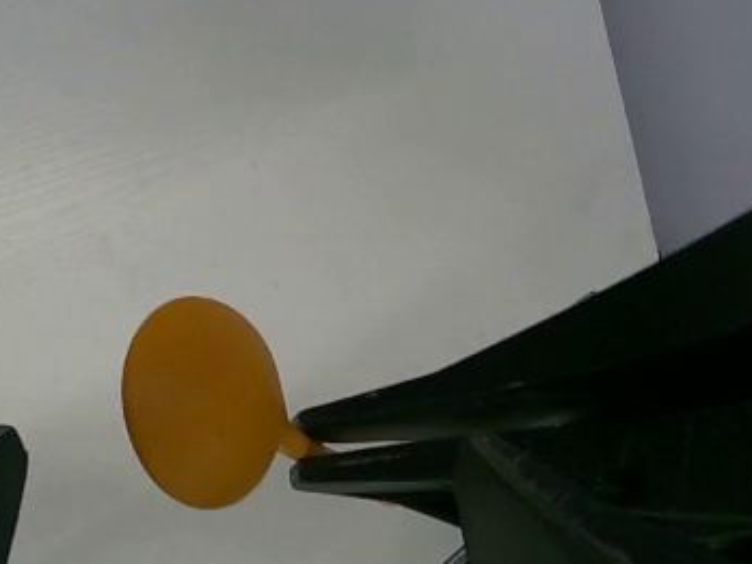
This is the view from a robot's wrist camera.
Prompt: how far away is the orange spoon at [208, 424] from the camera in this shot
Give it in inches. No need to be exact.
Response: approx. 7 inches

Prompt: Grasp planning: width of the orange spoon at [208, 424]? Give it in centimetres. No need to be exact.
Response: approx. 3 centimetres

